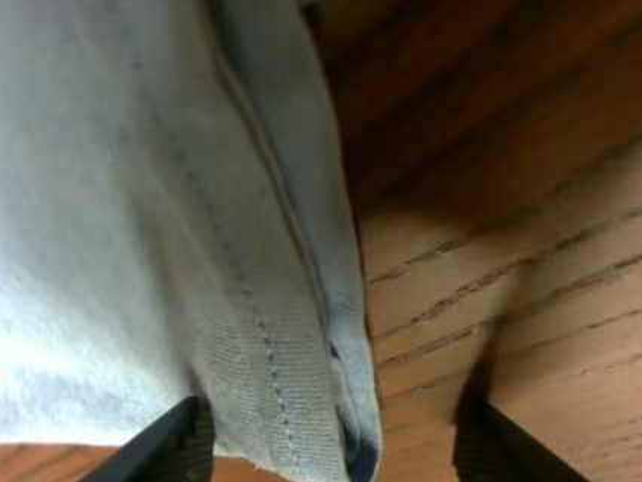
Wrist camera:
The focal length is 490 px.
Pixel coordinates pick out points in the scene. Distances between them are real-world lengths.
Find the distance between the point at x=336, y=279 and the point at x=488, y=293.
2.4 centimetres.
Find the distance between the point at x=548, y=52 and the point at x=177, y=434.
7.3 centimetres.
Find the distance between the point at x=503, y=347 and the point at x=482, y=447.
1.7 centimetres.
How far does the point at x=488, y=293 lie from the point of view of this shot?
7.6 centimetres.
